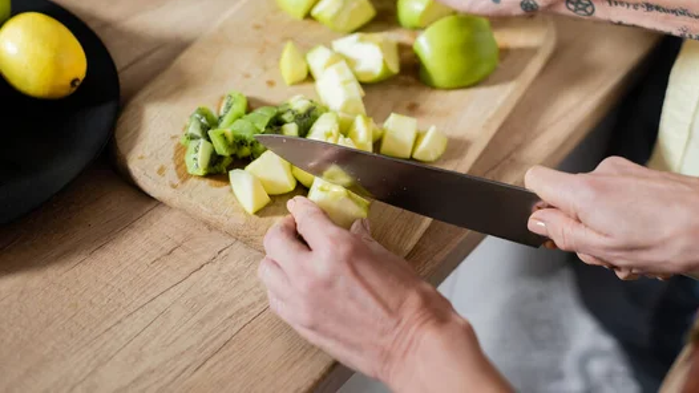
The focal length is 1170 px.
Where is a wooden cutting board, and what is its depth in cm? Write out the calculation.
Position in the image: (262, 81)
Opposite edges: (118, 129), (545, 61)
Apparent size = √((545 - 118)² + (129 - 61)²) = 432 px
True size ≈ 33.0 cm
Distance from the camera = focal length × true size / apparent size = 1170 × 33.0 / 432 = 89.4 cm
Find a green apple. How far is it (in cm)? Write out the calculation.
Position in the image: (456, 52)
Opposite edges: (421, 64), (495, 37)
Apparent size = √((495 - 421)² + (64 - 37)²) = 79 px
True size ≈ 6.0 cm
Distance from the camera = focal length × true size / apparent size = 1170 × 6.0 / 79 = 88.9 cm
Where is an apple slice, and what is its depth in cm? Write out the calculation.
Position in the image: (343, 8)
Opposite edges: (310, 11), (372, 5)
Apparent size = √((372 - 310)² + (11 - 5)²) = 62 px
True size ≈ 5.1 cm
Distance from the camera = focal length × true size / apparent size = 1170 × 5.1 / 62 = 96.2 cm
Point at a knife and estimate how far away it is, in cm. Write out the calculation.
Position in the image: (415, 187)
Opposite edges: (255, 137), (545, 238)
Apparent size = √((545 - 255)² + (238 - 137)²) = 307 px
True size ≈ 20.8 cm
Distance from the camera = focal length × true size / apparent size = 1170 × 20.8 / 307 = 79.3 cm
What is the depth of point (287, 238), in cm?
75.4
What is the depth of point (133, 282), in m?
0.769
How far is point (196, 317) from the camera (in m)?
0.756
